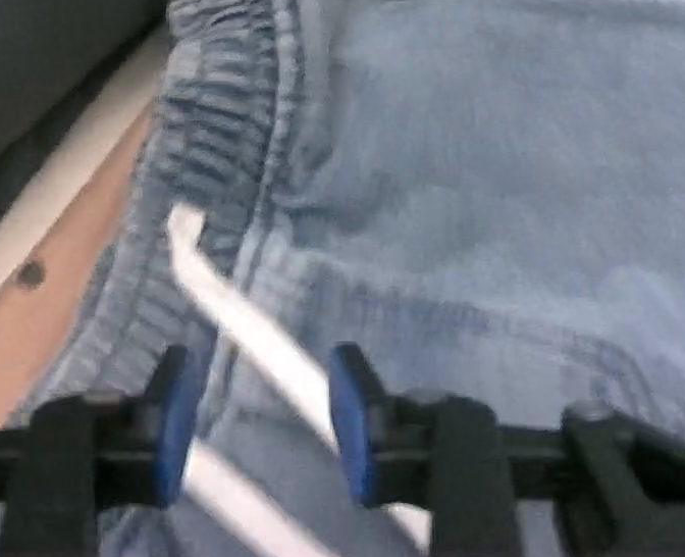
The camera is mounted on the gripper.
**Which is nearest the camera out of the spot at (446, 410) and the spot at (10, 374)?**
the spot at (446, 410)

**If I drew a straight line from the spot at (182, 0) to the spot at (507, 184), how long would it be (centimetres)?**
about 12.4cm

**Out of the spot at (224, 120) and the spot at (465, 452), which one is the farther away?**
the spot at (224, 120)

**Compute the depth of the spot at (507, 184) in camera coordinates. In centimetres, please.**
about 23.4cm

